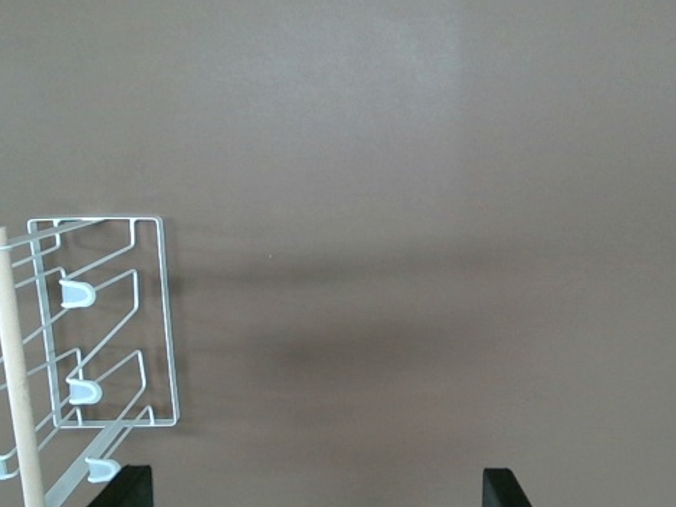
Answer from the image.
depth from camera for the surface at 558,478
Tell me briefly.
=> 61.7 centimetres, roughly.
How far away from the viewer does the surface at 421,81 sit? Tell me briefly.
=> Depth: 53.8 centimetres.
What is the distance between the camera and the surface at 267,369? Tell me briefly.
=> Somewhere near 59.9 centimetres.
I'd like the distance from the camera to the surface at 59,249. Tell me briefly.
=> Estimated at 57.7 centimetres.
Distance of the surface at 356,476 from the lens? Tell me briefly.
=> The surface at 356,476 sits about 62.2 centimetres away.
